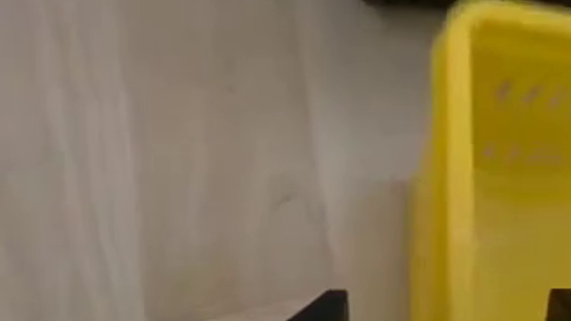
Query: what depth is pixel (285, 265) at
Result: 150mm
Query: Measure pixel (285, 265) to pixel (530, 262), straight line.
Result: 68mm
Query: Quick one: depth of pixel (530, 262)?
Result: 153mm
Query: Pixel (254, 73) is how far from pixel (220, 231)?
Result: 45mm
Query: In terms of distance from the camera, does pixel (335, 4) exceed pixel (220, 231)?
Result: yes
